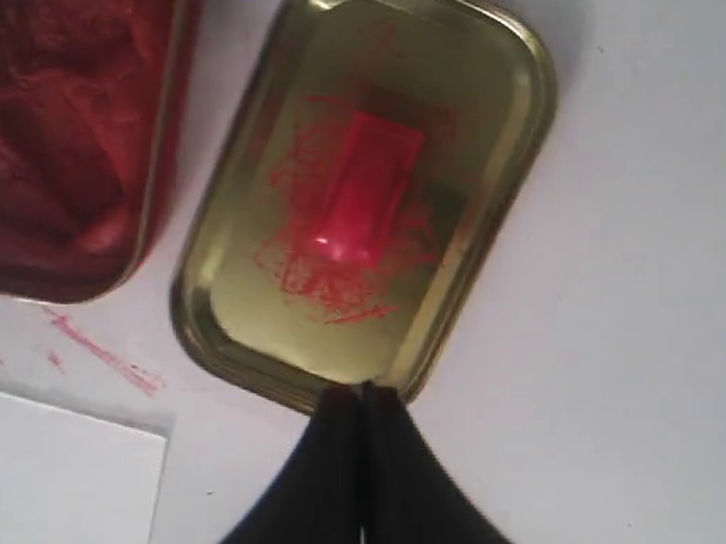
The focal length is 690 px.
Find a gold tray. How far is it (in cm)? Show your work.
Position in the image: (378, 44)
Edges: (230, 135), (488, 248)
Size in pixels = sqrt((488 - 230)^2 + (248 - 135)^2) = 282 px
Actual size ≈ 8.5 cm
Distance = focal length * actual size / size in pixels = 690 * 8.5 / 282 = 20.8 cm
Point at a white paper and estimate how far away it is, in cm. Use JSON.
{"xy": [28, 510], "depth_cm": 24.0}
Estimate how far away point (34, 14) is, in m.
0.200
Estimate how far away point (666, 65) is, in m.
0.203
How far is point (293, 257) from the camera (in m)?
0.218
